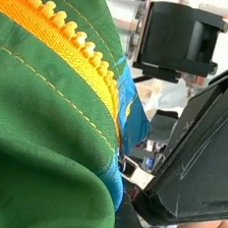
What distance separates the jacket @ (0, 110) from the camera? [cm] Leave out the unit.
11.4
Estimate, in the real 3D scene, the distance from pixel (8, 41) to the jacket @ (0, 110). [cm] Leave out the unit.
1.9
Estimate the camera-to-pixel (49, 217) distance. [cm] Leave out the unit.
10.6
